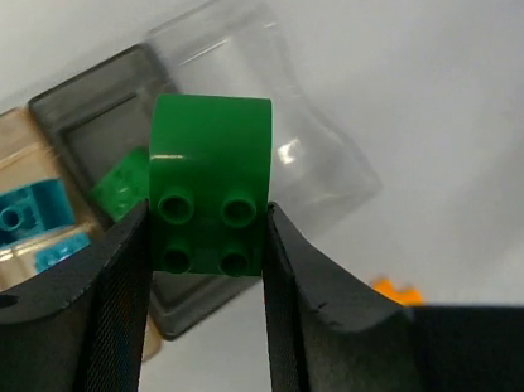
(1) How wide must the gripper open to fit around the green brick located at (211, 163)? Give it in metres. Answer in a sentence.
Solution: The green brick located at (211, 163) is approximately 0.031 m in width.
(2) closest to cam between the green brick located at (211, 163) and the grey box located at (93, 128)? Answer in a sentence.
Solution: Between the green brick located at (211, 163) and the grey box located at (93, 128), the one more in the foreground is the green brick.
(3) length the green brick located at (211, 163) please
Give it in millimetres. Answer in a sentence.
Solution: The maximum extent of the green brick located at (211, 163) is roughly 49 mm.
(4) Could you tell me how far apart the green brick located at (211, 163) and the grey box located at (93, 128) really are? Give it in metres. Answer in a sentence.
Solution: Taking depth into account, the green brick located at (211, 163) and the grey box located at (93, 128) are 0.244 m apart.
